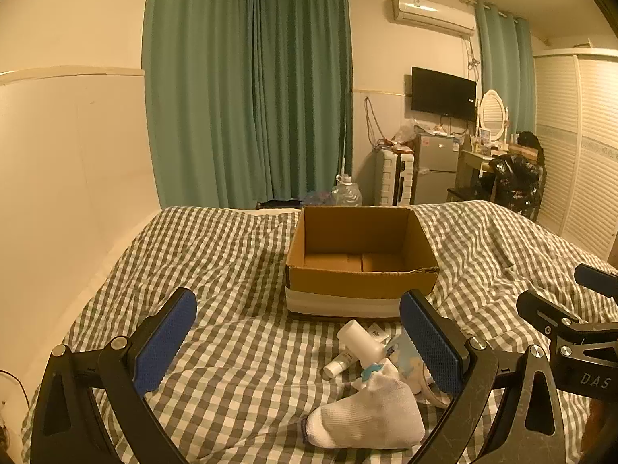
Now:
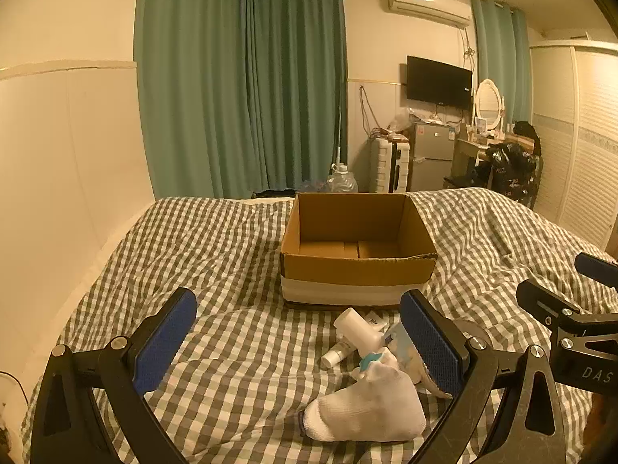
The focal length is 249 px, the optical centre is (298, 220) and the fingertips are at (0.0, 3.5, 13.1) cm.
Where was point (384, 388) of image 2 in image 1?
[385, 397]
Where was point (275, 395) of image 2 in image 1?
[278, 403]
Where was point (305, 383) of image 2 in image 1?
[308, 392]
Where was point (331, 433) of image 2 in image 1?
[333, 440]
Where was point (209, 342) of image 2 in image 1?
[214, 351]
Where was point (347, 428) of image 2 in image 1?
[348, 436]
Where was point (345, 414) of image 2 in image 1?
[346, 422]
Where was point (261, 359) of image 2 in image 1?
[265, 368]
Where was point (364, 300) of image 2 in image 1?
[367, 312]
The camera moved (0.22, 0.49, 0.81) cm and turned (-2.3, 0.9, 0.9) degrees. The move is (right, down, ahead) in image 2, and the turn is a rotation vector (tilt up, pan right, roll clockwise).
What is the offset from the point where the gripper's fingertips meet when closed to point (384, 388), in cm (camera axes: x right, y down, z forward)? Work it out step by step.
Match in image 1: (385, 397)
Lens distortion: too large to triangulate
Estimated depth: about 15.3 cm
Right of the camera: about 6.8 cm
Down from the camera: about 13.1 cm
From the fingertips = (right, down, depth) - fingertips = (6.8, 13.1, 15.3) - (0.0, 3.5, 13.1) = (6.8, 9.6, 2.2) cm
Between the fingers? no
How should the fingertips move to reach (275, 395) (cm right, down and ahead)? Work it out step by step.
Match in image 1: (278, 403)
Lens distortion: too large to triangulate
Estimated depth: about 20.1 cm
Right of the camera: about -2.3 cm
Down from the camera: about 17.3 cm
From the fingertips = (right, down, depth) - fingertips = (-2.3, 17.3, 20.1) - (0.0, 3.5, 13.1) = (-2.3, 13.8, 7.0) cm
Between the fingers? no
